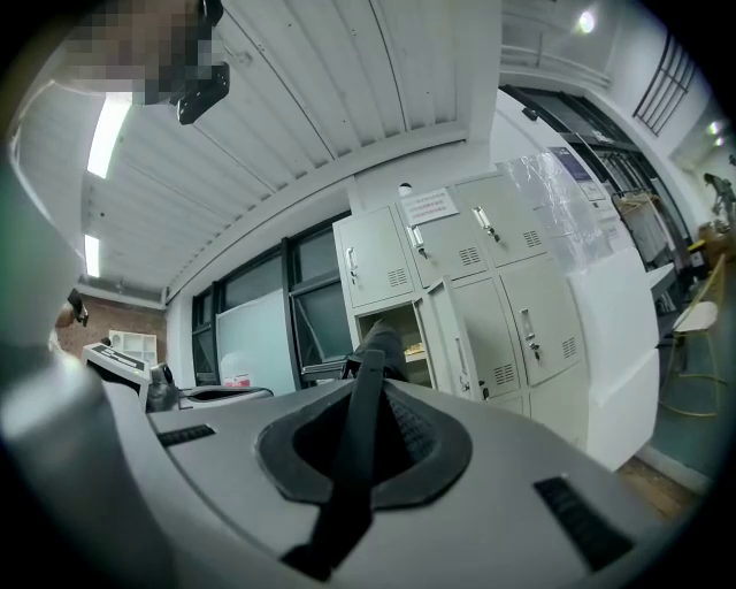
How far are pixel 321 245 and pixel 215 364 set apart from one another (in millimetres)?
2410

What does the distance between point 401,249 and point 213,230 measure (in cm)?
253.9

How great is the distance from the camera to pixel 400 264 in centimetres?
68.3

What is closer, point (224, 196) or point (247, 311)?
point (224, 196)

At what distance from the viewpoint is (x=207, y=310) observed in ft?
7.715

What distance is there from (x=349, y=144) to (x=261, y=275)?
6.094 feet

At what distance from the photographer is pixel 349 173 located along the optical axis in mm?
1403

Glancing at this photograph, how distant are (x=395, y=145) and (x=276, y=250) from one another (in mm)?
1767

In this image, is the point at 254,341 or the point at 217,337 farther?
the point at 217,337

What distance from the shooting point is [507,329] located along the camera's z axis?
0.511 m

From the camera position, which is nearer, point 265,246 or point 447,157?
point 447,157

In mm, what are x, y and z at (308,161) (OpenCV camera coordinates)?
(-587, -1269, 1394)

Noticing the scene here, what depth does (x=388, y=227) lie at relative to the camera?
72.9 cm

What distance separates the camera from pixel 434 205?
680 mm

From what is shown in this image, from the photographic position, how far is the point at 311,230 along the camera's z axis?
1.872 meters

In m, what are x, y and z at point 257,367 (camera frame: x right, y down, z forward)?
(-0.943, 0.627, 1.241)

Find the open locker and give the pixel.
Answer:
(397,341)

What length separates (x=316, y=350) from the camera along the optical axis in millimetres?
1657
